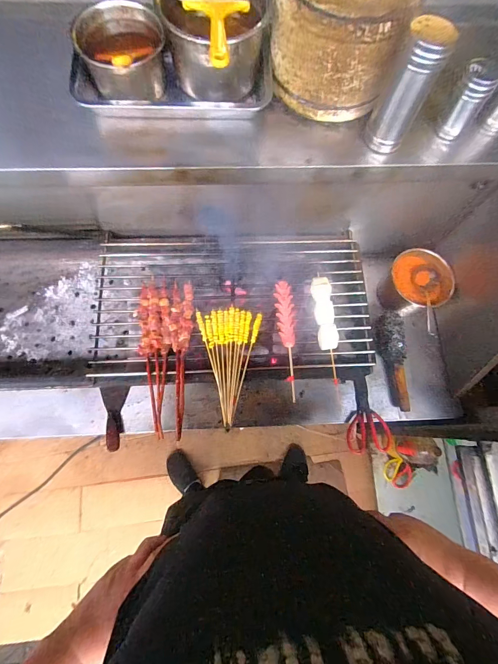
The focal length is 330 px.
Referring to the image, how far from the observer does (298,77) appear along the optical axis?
50.1 centimetres

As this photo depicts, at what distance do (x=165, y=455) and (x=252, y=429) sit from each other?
0.379 m

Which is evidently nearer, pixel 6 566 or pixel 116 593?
pixel 116 593

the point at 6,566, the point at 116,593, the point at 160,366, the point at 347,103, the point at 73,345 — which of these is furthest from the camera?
the point at 6,566

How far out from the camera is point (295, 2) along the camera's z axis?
0.426 metres

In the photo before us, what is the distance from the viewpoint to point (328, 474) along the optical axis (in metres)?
1.350

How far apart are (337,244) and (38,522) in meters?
1.489

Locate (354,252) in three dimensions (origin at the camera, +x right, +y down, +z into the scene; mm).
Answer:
(240, -181, 751)

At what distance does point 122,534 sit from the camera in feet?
4.224

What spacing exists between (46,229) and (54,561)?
1264 millimetres

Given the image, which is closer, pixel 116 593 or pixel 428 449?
pixel 116 593

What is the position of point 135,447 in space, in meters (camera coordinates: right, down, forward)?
(-0.477, 0.487, 1.380)

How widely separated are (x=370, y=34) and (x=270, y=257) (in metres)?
0.418

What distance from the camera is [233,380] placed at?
65.5cm

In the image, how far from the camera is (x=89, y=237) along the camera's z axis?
0.734 meters

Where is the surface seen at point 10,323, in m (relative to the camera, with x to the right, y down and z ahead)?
(-0.546, -0.018, 0.751)

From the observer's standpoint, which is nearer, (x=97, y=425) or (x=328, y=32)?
(x=328, y=32)

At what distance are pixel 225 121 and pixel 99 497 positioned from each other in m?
1.405

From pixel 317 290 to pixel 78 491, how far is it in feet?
4.198

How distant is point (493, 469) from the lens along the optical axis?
2.318 feet

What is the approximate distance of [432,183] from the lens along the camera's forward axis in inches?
29.11

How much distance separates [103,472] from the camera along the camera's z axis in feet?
4.418

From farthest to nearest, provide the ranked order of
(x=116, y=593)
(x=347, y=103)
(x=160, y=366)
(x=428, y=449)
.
(x=428, y=449)
(x=160, y=366)
(x=347, y=103)
(x=116, y=593)
